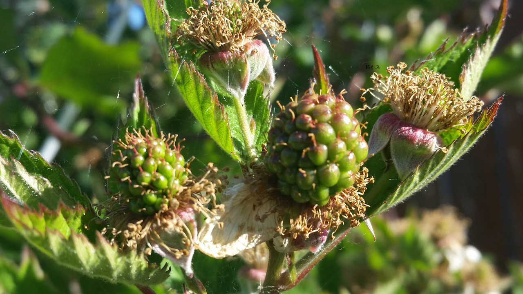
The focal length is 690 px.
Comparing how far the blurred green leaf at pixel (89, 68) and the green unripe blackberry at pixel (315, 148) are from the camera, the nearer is the green unripe blackberry.
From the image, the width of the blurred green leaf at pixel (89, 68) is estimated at 1.0 in.
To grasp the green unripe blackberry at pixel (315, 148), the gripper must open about 0.5 in.
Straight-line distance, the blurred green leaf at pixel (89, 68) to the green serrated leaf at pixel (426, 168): 4.5 in.
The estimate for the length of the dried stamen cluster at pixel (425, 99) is 0.6 in.
